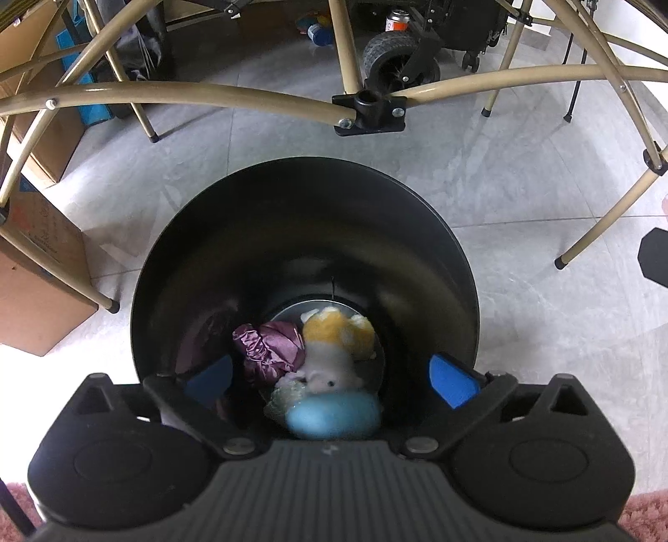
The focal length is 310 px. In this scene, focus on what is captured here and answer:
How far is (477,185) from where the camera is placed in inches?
21.68

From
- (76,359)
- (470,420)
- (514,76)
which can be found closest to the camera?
(470,420)

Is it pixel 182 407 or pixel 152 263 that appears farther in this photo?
pixel 152 263

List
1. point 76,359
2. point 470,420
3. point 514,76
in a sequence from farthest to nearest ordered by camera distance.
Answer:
point 76,359, point 514,76, point 470,420

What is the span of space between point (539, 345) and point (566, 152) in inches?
22.18

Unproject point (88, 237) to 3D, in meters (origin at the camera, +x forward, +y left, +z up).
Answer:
(0.516, 0.524, 0.090)

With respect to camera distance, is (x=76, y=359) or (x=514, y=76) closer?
(x=514, y=76)

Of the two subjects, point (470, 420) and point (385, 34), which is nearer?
point (470, 420)

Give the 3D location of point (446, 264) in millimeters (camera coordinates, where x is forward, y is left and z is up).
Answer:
(203, -78, 10)

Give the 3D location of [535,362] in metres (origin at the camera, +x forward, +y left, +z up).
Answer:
(0.420, -0.334, -0.137)

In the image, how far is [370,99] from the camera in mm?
183

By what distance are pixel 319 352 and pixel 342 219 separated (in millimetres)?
153

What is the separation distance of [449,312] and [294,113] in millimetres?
169

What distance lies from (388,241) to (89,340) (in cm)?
53.7

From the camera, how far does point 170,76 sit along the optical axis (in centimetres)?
53.6

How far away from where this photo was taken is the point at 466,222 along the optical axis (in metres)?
0.518

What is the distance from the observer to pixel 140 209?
1.762 feet

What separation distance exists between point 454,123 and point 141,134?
0.778 m

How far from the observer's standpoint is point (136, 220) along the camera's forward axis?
0.527 meters

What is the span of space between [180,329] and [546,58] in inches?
63.51

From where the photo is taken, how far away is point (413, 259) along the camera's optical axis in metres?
0.245

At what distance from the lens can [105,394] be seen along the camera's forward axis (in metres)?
0.069

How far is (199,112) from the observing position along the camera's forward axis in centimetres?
64.6
